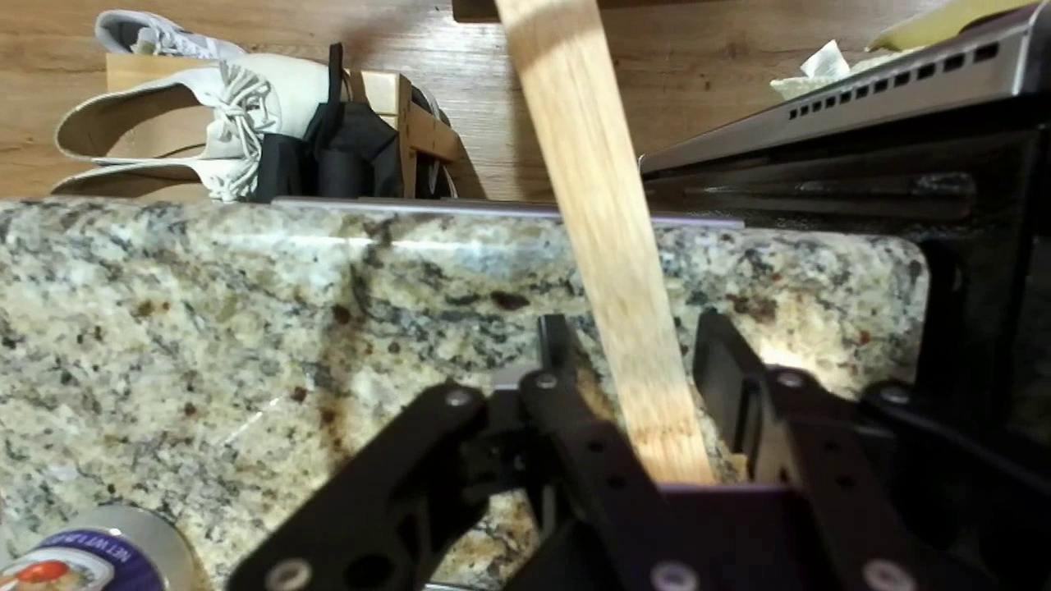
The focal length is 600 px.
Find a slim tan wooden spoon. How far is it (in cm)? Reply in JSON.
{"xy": [610, 222], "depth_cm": 15.4}
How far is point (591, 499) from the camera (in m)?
0.085
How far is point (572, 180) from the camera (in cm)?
15.2
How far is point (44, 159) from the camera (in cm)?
105.3
